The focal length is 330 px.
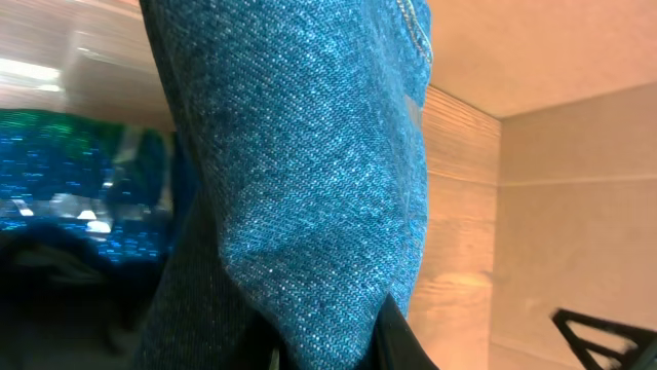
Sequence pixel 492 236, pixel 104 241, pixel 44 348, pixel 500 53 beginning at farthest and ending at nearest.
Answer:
pixel 492 236
pixel 500 53
pixel 104 241
pixel 44 348

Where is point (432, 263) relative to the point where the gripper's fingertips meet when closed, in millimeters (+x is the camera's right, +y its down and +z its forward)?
(206, 120, 567)

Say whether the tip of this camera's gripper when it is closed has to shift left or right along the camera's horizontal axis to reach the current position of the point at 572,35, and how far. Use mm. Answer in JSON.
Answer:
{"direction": "right", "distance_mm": 349}

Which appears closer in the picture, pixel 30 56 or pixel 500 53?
pixel 30 56

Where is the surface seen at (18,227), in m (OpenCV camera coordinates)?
(-0.224, 0.030, 0.238)

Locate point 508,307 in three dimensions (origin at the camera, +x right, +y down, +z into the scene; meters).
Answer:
(0.435, 0.295, 0.803)

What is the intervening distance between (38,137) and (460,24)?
49.2 centimetres

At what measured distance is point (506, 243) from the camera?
0.822 metres

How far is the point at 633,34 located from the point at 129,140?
64.7 cm

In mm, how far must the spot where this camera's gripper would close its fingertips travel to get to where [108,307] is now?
233

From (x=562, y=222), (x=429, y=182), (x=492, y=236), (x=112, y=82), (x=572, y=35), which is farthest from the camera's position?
(x=492, y=236)

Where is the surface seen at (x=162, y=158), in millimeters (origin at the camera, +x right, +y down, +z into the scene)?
(-152, -25, 303)

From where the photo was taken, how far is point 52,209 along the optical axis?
249mm

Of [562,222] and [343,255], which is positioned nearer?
[343,255]

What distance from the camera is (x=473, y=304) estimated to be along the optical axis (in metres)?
0.767

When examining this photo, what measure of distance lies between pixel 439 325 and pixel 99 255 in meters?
0.630

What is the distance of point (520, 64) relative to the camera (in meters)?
0.563

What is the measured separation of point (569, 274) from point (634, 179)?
0.233 metres

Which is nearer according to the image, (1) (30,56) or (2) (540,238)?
(1) (30,56)

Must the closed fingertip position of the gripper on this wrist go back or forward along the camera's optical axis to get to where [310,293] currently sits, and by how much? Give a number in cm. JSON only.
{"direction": "back", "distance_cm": 3.0}

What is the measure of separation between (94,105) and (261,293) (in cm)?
33.3

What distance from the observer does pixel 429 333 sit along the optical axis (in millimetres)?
658

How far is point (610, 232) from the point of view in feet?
2.218

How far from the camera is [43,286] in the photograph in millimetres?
234

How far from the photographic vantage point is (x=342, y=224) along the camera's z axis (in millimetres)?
73

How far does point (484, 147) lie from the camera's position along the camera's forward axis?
796 mm

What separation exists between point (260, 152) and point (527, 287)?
89.2 cm
